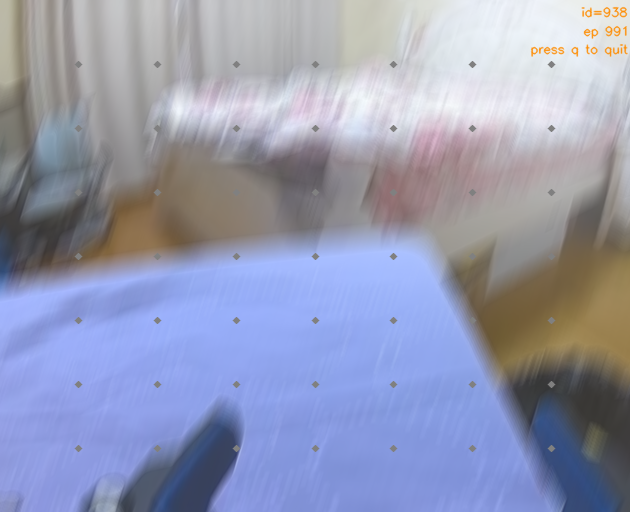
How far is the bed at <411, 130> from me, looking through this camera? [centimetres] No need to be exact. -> 90
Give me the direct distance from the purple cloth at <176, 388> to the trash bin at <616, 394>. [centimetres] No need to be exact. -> 48
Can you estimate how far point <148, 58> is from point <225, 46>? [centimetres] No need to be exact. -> 58
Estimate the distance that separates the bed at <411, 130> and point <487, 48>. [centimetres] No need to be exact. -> 198
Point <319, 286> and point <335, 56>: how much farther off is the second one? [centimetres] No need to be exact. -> 287
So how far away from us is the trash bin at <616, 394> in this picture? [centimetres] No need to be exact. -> 38
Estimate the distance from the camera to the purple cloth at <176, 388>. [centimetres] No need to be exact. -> 30
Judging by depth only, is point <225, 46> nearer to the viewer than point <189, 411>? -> Nope
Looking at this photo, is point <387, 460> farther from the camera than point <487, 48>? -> Nope
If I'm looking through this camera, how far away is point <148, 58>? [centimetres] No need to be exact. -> 248
